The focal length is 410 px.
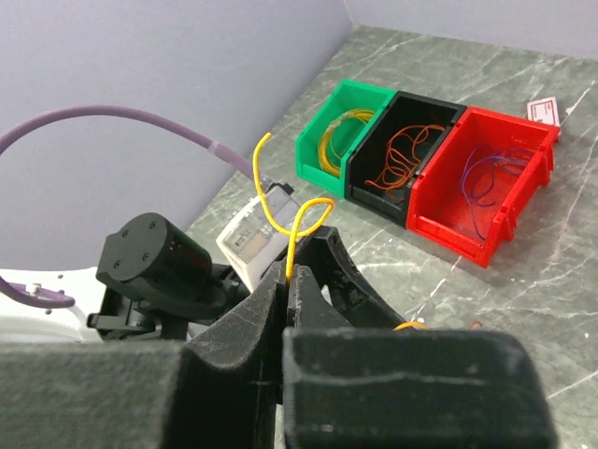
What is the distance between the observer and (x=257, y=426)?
6.2 cm

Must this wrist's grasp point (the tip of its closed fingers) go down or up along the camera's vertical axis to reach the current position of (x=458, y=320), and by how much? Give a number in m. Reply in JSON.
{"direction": "down", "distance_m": 0.100}

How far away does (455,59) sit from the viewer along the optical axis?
700mm

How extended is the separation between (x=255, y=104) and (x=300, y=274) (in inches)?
30.68

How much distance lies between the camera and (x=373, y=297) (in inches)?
13.03

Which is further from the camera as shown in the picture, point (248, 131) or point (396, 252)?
point (248, 131)

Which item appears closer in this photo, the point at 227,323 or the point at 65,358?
the point at 65,358

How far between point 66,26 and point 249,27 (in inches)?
12.33

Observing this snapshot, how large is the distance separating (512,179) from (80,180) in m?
0.69

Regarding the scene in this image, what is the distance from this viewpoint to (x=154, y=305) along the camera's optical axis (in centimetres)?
33.4

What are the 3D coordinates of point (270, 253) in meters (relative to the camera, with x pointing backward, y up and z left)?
(-0.265, -0.019, 0.018)

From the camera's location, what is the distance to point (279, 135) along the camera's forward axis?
85.2 centimetres

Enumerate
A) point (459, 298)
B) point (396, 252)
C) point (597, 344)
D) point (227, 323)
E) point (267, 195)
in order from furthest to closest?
1. point (396, 252)
2. point (459, 298)
3. point (597, 344)
4. point (267, 195)
5. point (227, 323)

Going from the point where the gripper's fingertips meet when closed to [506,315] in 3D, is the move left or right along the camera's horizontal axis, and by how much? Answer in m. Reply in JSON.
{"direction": "right", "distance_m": 0.247}

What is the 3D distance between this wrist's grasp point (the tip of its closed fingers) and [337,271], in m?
0.18

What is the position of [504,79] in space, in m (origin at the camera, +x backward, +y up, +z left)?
(-0.628, 0.230, -0.325)

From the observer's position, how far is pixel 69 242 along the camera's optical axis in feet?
2.45

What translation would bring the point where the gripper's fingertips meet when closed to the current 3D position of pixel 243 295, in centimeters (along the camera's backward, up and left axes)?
(-17.9, -3.9, 4.3)

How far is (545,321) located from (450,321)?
0.339 feet

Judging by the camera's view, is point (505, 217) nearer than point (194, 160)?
Yes

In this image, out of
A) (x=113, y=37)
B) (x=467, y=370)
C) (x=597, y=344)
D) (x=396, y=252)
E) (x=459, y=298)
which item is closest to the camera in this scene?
(x=467, y=370)

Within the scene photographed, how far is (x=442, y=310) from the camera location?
20.10 inches

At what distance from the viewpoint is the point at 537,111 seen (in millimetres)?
554

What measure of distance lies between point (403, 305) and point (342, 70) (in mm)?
534

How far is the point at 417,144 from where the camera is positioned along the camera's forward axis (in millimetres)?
641

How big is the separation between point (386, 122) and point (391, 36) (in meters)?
0.31

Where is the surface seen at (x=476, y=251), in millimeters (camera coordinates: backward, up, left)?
(-484, -32, -214)
